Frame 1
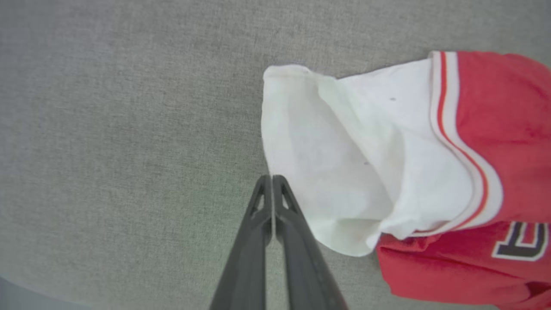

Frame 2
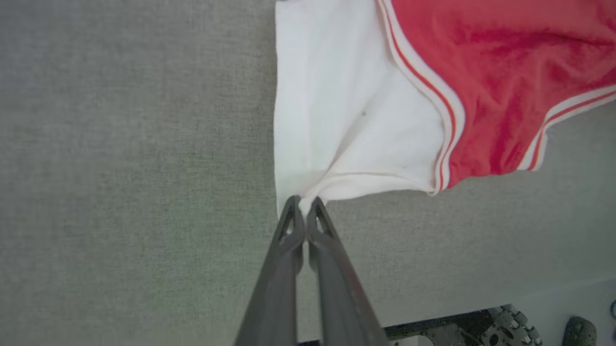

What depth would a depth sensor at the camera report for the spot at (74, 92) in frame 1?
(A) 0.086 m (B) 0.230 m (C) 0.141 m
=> (C) 0.141 m
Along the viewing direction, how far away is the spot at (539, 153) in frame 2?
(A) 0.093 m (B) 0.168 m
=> (B) 0.168 m
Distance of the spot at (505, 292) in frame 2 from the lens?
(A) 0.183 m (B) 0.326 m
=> (A) 0.183 m
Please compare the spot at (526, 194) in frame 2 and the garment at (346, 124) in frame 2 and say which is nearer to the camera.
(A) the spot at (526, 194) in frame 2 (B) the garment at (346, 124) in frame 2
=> (B) the garment at (346, 124) in frame 2
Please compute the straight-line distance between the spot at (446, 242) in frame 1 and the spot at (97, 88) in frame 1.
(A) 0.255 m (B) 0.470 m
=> (A) 0.255 m
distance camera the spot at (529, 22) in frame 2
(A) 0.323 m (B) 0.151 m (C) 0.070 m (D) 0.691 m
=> (B) 0.151 m
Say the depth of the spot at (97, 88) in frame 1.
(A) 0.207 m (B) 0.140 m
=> (B) 0.140 m
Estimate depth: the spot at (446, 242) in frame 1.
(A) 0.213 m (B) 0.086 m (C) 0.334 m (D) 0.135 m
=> (D) 0.135 m
